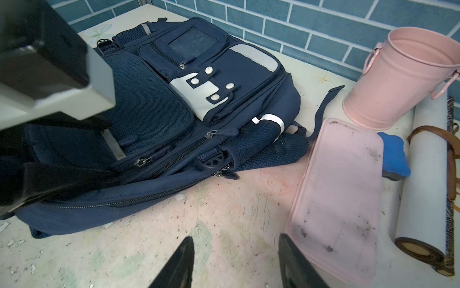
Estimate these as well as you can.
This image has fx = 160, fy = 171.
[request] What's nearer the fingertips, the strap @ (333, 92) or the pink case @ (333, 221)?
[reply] the pink case
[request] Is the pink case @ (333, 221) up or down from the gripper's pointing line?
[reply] down
